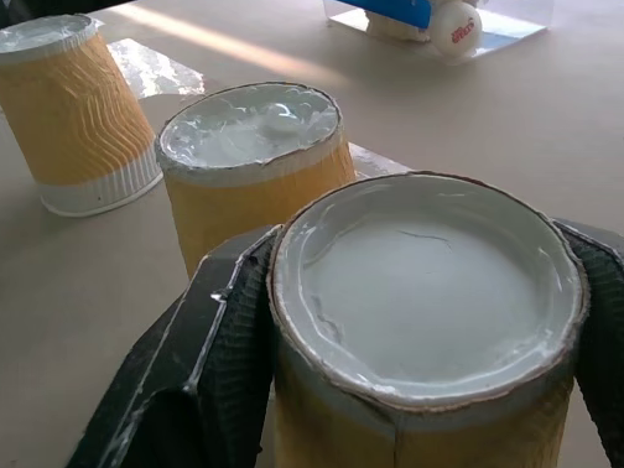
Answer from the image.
Determine whether the white ball located at column 456, row 24 is narrower than 58 mm. Write 1 for yes and 0 for no. -> 1
